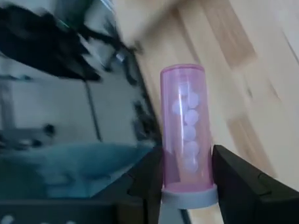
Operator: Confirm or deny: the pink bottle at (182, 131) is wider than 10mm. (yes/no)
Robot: yes
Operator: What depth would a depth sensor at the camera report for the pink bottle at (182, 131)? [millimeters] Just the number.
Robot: 93
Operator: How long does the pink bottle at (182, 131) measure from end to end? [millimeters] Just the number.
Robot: 65
